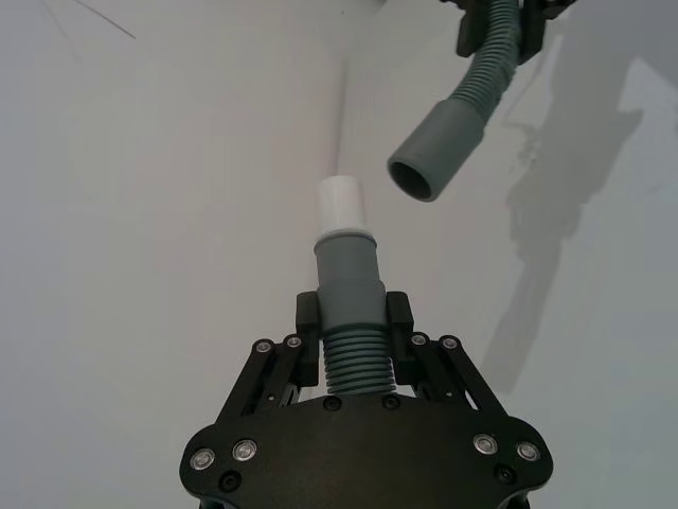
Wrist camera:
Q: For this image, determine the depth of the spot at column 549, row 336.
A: 255 mm
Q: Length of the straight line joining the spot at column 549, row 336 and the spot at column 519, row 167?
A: 133 mm
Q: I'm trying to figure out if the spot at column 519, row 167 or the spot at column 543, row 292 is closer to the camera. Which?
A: the spot at column 543, row 292
